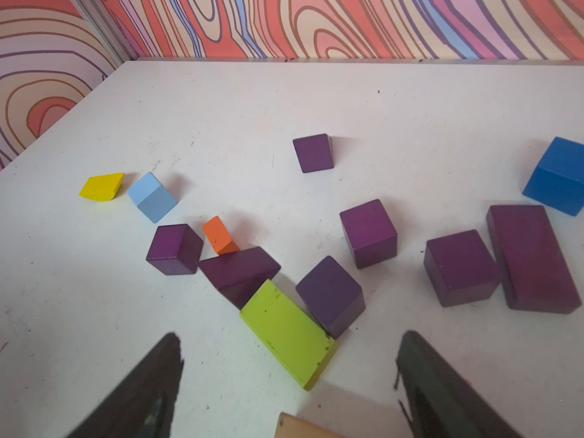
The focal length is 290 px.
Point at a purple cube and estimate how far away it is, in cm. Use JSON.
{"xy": [330, 295], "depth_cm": 17.5}
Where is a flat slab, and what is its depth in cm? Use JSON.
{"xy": [531, 258], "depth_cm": 17.0}
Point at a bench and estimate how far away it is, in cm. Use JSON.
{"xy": [426, 104], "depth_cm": 29.0}
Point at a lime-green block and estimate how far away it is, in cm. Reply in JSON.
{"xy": [288, 333], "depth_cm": 18.4}
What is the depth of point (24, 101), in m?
0.521
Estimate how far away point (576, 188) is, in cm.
17.7
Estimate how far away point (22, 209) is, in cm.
38.0
